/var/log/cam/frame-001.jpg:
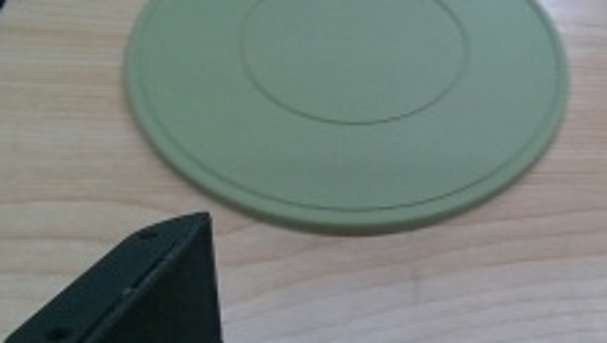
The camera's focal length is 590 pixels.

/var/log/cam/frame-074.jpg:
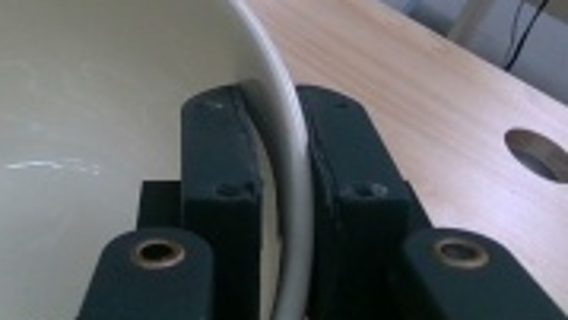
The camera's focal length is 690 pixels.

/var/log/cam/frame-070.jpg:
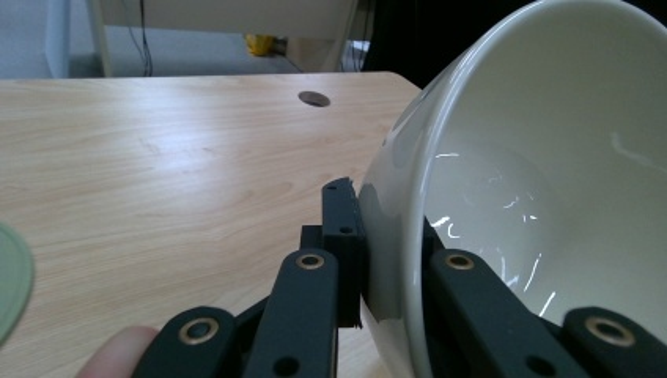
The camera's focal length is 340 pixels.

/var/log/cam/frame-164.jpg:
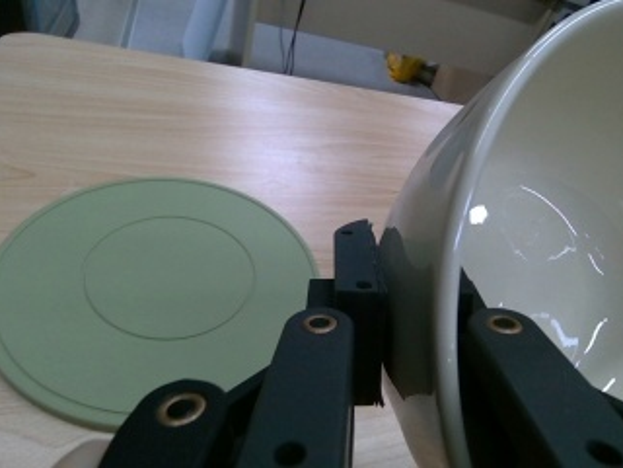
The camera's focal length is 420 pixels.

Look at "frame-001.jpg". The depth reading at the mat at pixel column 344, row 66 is 21.4 cm.
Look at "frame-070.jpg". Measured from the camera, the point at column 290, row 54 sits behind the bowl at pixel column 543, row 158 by 223.9 cm.
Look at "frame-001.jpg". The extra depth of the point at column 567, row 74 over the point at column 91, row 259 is 2.9 cm.
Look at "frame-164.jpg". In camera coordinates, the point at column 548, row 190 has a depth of 15.1 cm.
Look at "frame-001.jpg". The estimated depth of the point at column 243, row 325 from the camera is 16.2 cm.
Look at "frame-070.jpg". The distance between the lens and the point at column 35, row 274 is 21.7 cm.
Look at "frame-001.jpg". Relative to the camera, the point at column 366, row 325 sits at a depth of 15.8 cm.
